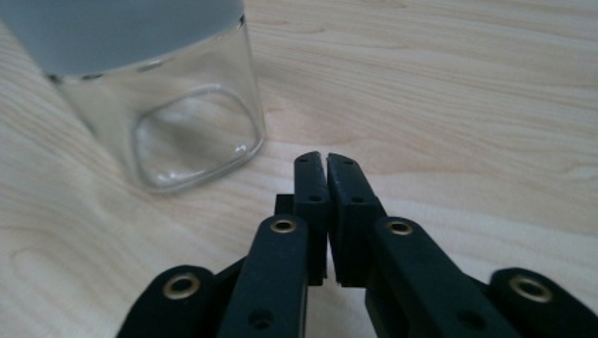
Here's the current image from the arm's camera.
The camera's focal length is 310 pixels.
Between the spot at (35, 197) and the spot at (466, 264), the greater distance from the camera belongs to the spot at (35, 197).
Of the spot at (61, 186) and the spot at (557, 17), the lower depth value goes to the spot at (61, 186).
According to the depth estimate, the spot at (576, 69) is 7.4 in from the camera.
